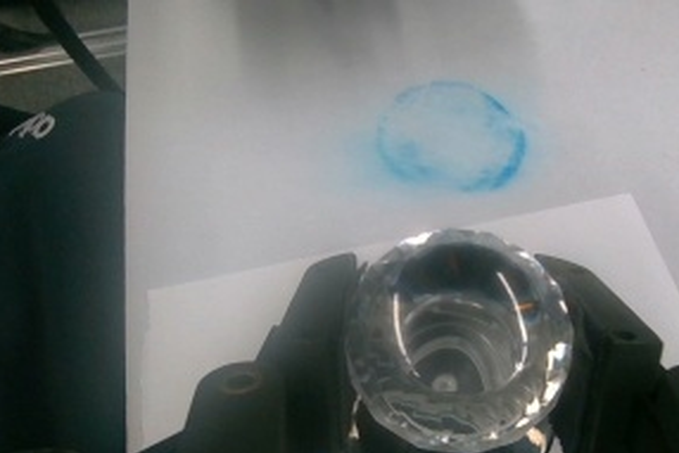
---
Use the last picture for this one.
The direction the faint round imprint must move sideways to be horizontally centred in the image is left.
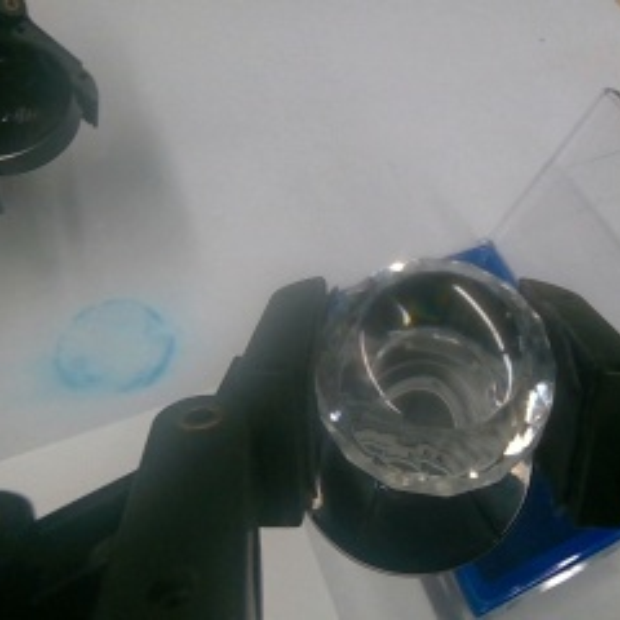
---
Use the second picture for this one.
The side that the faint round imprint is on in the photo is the left.
